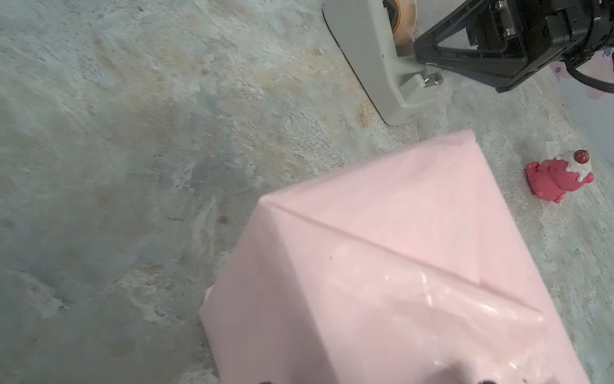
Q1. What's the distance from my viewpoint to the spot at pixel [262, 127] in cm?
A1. It's roughly 24.8 centimetres from the lens.

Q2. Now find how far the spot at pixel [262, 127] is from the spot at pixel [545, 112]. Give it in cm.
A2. Straight line: 37.5 centimetres.

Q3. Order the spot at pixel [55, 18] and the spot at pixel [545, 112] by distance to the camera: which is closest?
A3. The closer one is the spot at pixel [55, 18].

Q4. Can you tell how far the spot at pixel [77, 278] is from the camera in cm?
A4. Somewhere near 18.3 centimetres.

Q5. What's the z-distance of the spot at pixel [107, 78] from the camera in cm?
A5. It's about 22.3 centimetres away.

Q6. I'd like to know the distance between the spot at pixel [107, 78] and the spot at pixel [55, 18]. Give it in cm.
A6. Looks like 3.9 centimetres.

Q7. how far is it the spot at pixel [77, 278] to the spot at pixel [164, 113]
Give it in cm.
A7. About 9.0 centimetres, straight-line.

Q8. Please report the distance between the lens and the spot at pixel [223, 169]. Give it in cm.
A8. Its depth is about 22.7 centimetres.

